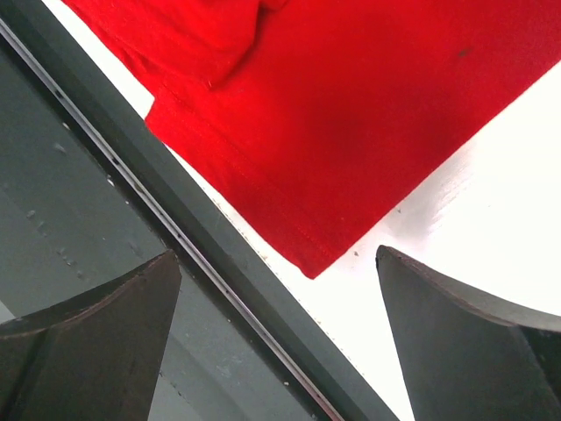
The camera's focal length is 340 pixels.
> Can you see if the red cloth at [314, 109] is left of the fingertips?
Nope.
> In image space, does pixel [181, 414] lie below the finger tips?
Yep.
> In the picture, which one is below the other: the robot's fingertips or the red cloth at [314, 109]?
The robot's fingertips.
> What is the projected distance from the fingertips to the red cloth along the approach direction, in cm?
5.8
